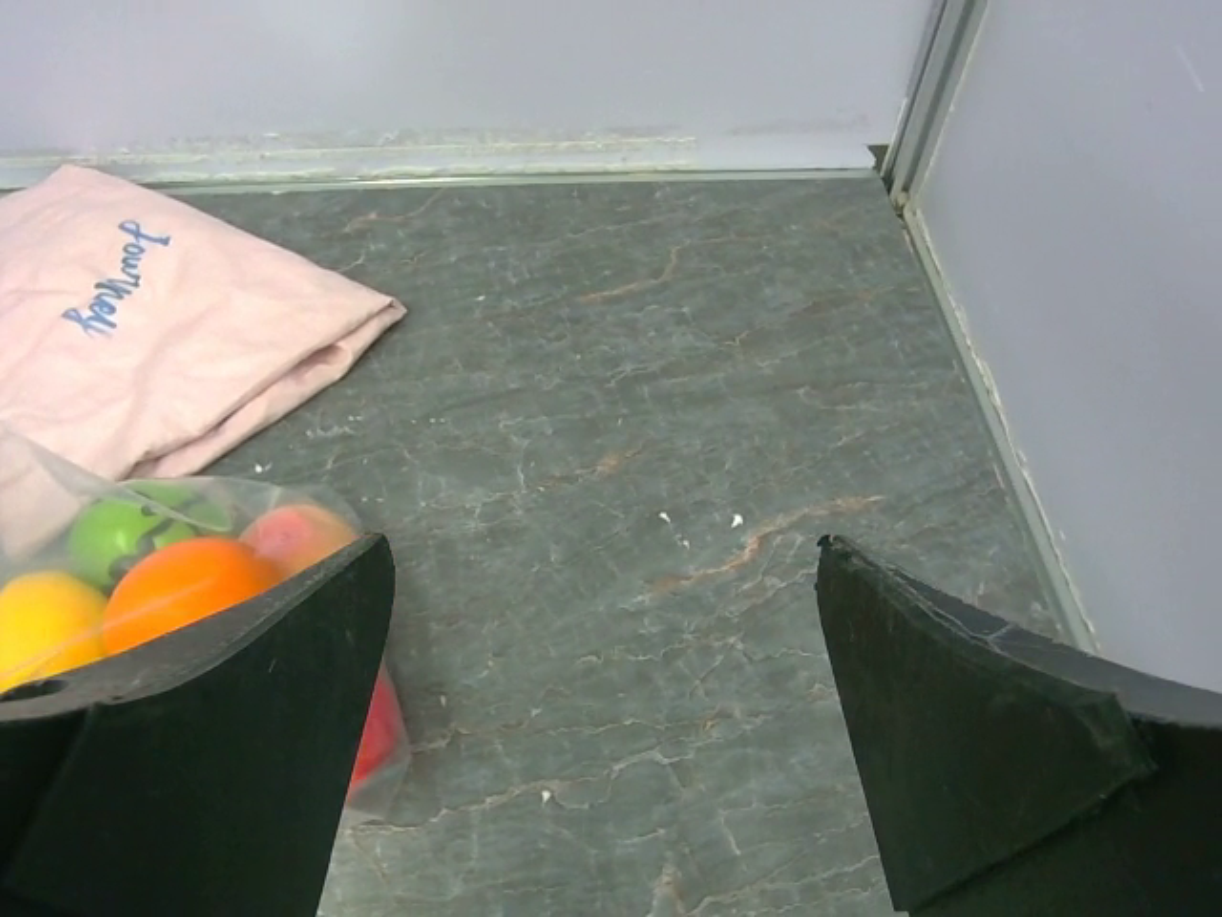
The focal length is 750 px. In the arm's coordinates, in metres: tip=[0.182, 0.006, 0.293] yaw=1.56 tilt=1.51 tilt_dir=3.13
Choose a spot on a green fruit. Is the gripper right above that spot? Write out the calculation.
Green fruit: at (117, 530)
Going straight down, the gripper lands at: (624, 818)
Offset right in the picture ≈ -0.263 m
Offset up in the picture ≈ 0.123 m
Picture right, in the arm's axes = (cos(yaw), sin(yaw)) = (cos(1.56), sin(1.56)) = (0.011, 1.000)
Picture up, in the arm's axes = (-sin(yaw), cos(yaw)) = (-1.000, 0.011)
Move = offset right × picture right + offset up × picture up = -0.263 × (0.011, 1.000) + 0.123 × (-1.000, 0.011) = (-0.126, -0.262) m
New position = tip + move = (0.182, 0.006) + (-0.126, -0.262) = (0.056, -0.256) m
Distance to move = √((-0.126)² + (-0.262)²) = 0.291 m
Lined up (within 0.02 m)? 0.291 ≥ 0.02, so no
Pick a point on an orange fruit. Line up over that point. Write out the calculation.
Orange fruit: at (197, 577)
Going straight down, the gripper lands at: (624, 818)
Offset right in the picture ≈ -0.187 m
Offset up in the picture ≈ 0.076 m
Picture right, in the arm's axes = (cos(yaw), sin(yaw)) = (cos(1.56), sin(1.56)) = (0.011, 1.000)
Picture up, in the arm's axes = (-sin(yaw), cos(yaw)) = (-1.000, 0.011)
Move = offset right × picture right + offset up × picture up = -0.187 × (0.011, 1.000) + 0.076 × (-1.000, 0.011) = (-0.078, -0.186) m
New position = tip + move = (0.182, 0.006) + (-0.078, -0.186) = (0.104, -0.180) m
Distance to move = √((-0.078)² + (-0.186)²) = 0.202 m
Lined up already (within 0.02 m)? 0.202 ≥ 0.02, so no
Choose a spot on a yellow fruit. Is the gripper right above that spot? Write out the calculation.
Yellow fruit: at (48, 610)
Going straight down, the gripper lands at: (624, 818)
Offset right in the picture ≈ -0.265 m
Offset up in the picture ≈ 0.069 m
Picture right, in the arm's axes = (cos(yaw), sin(yaw)) = (cos(1.56), sin(1.56)) = (0.011, 1.000)
Picture up, in the arm's axes = (-sin(yaw), cos(yaw)) = (-1.000, 0.011)
Move = offset right × picture right + offset up × picture up = -0.265 × (0.011, 1.000) + 0.069 × (-1.000, 0.011) = (-0.072, -0.264) m
New position = tip + move = (0.182, 0.006) + (-0.072, -0.264) = (0.110, -0.258) m
Distance to move = √((-0.072)² + (-0.264)²) = 0.274 m
Lined up (within 0.02 m)? 0.274 ≥ 0.02, so no
